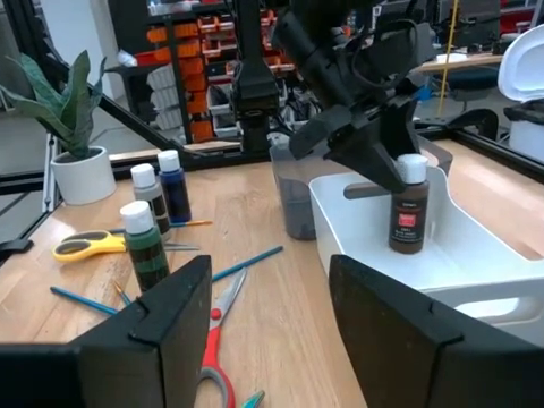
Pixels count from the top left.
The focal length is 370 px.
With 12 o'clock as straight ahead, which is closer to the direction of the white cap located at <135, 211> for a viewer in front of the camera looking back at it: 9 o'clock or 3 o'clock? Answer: 3 o'clock
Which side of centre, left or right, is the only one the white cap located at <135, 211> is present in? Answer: left
